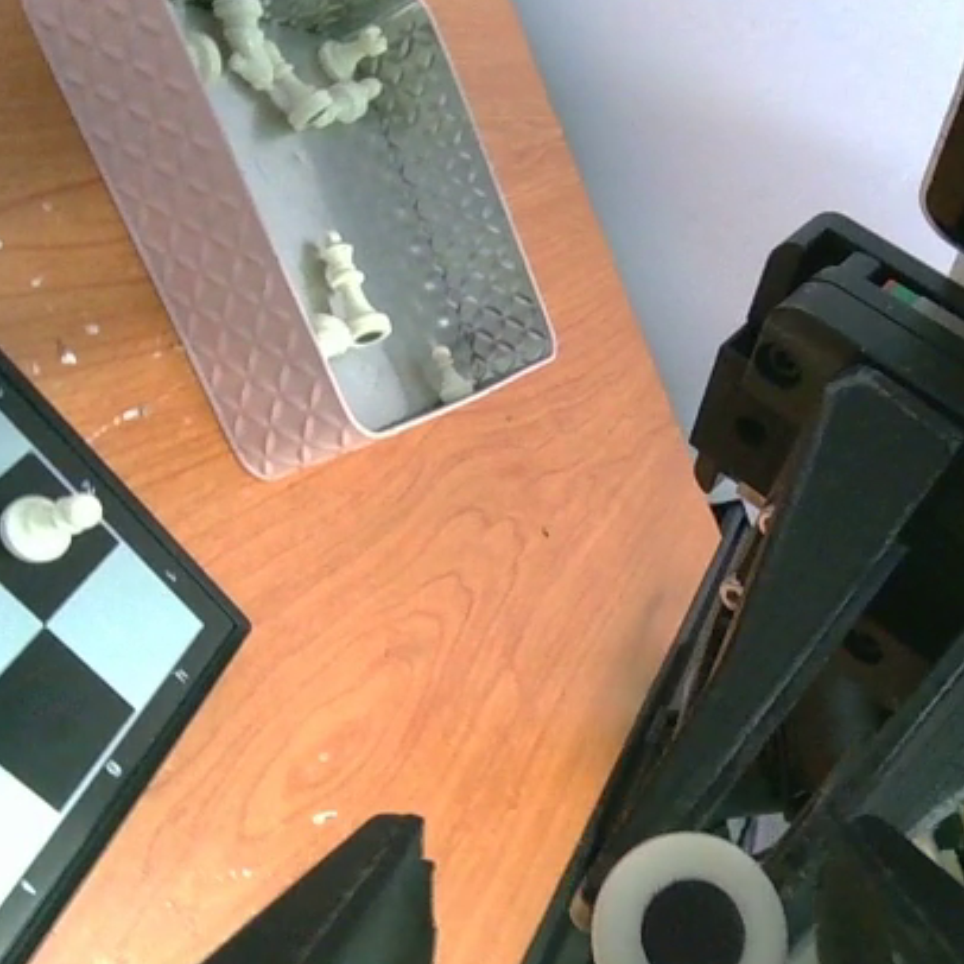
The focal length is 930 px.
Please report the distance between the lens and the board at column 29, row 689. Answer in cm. 21.4 cm, roughly.
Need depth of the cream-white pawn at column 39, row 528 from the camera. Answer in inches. It's 8.6 in away.
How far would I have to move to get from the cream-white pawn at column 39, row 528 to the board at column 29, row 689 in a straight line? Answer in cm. Just about 3.8 cm.
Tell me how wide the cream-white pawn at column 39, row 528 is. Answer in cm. The cream-white pawn at column 39, row 528: about 1.4 cm.
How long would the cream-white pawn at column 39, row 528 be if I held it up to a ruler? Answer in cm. It's about 2.2 cm long.
